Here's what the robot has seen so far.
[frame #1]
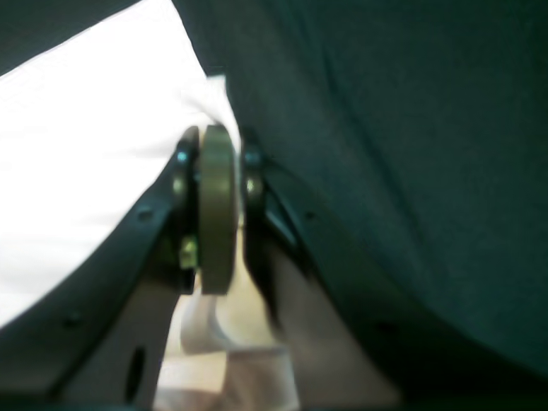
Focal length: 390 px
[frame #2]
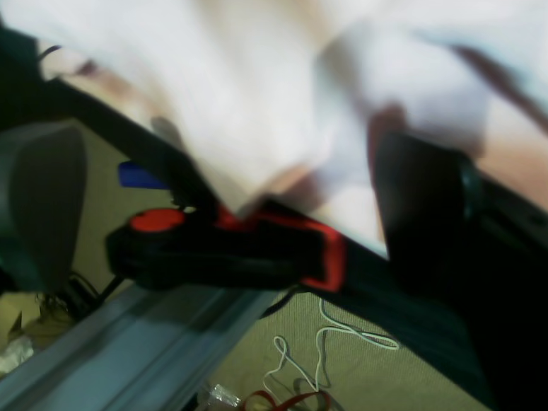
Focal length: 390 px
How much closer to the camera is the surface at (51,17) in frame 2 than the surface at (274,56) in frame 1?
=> 7.9 cm
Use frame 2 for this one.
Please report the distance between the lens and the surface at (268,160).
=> 12.8 cm
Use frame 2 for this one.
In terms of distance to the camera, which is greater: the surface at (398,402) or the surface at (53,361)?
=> The surface at (398,402)
